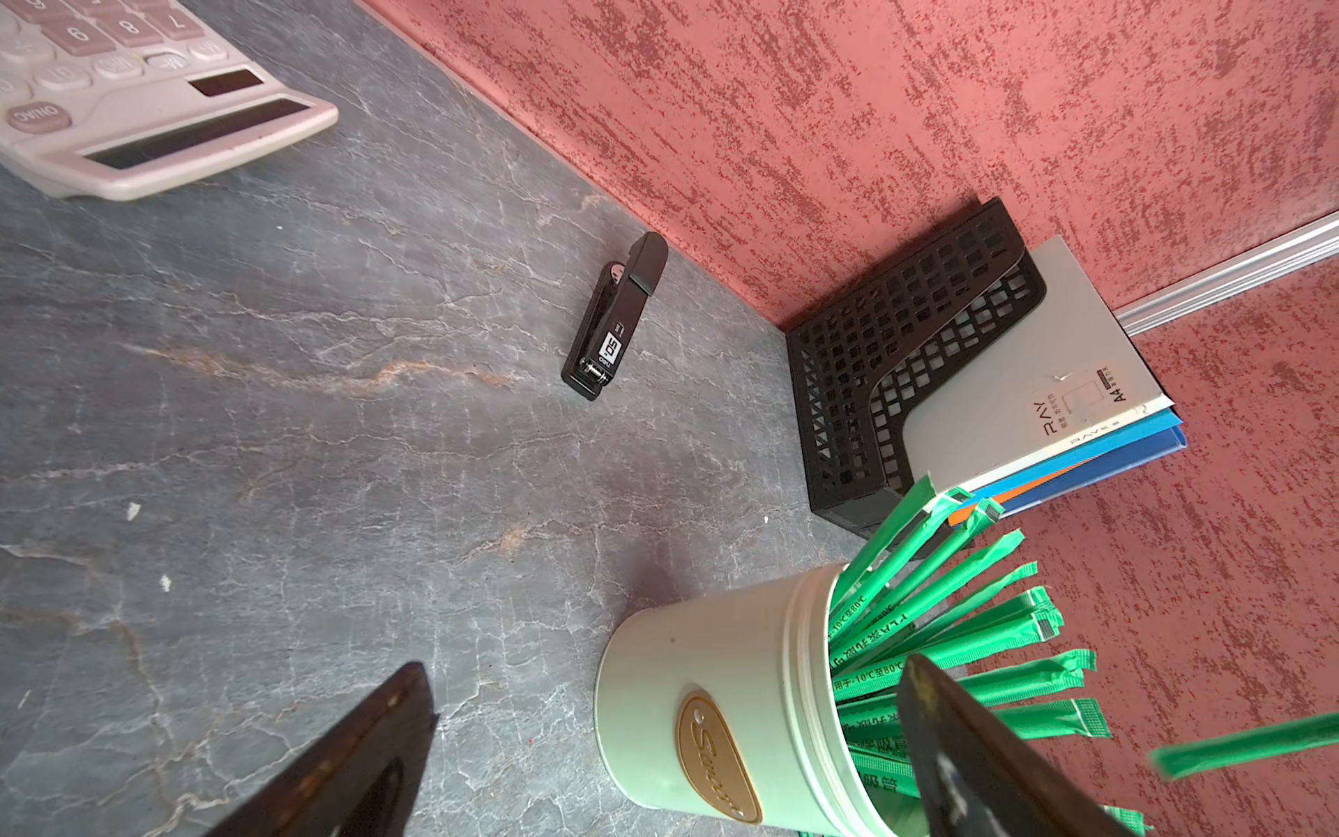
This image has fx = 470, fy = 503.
Operator: How far off is the black stapler from whoever took this picture? Use cm.
Robot: 37.3
Operator: Please estimate the real-world length of the black stapler, taking its longest visible dimension. Use cm.
Robot: 14.6
